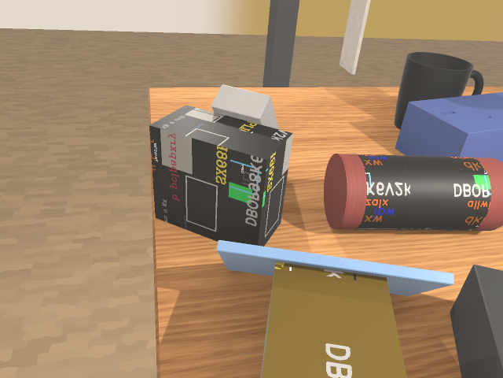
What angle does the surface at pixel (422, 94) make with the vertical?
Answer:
Around 3°.
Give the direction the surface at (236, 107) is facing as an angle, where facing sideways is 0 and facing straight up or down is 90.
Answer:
Around 53°.
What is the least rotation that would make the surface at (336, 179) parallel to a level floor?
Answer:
Around 90°.
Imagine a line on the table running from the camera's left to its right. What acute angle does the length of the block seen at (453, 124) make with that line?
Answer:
Around 23°.
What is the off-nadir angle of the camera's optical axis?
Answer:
Around 57°.
